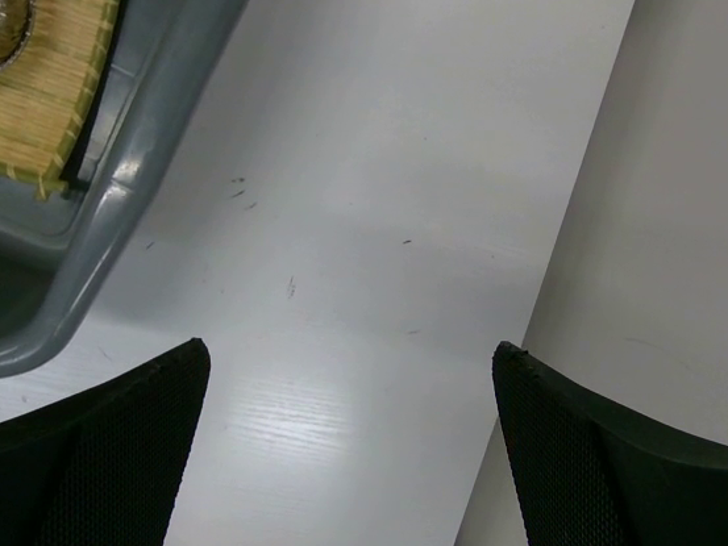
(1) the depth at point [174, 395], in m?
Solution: About 0.123 metres
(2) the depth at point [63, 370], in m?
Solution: About 0.416 metres
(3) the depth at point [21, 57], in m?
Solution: About 0.356 metres
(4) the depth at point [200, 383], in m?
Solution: About 0.144 metres
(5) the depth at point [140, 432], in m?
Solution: About 0.105 metres
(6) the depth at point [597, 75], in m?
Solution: About 0.472 metres
